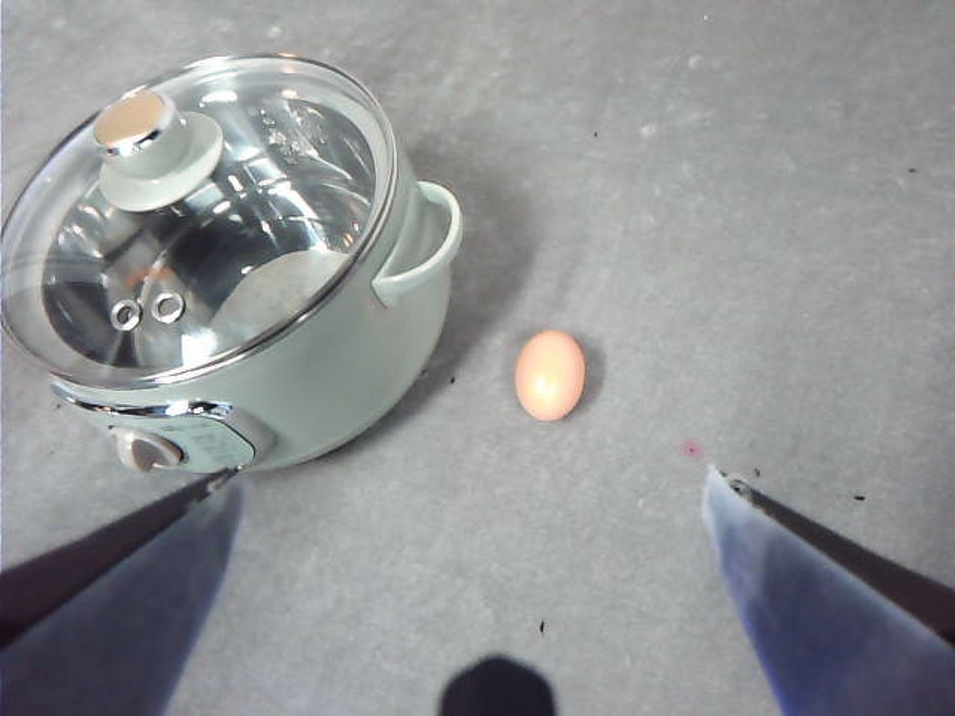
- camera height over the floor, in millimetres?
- 386 millimetres
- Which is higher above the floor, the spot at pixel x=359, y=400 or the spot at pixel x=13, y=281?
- the spot at pixel x=13, y=281
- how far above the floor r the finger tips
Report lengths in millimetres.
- 266 millimetres
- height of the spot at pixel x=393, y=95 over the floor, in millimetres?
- 0 millimetres
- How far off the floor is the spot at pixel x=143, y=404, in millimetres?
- 117 millimetres
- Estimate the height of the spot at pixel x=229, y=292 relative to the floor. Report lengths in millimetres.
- 26 millimetres
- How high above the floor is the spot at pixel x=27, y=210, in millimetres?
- 132 millimetres
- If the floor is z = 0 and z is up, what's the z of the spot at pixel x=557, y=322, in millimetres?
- 0 millimetres
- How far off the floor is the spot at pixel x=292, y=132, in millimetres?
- 113 millimetres
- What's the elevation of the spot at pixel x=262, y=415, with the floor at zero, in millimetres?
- 86 millimetres
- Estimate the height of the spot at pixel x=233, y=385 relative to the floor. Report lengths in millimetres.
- 115 millimetres
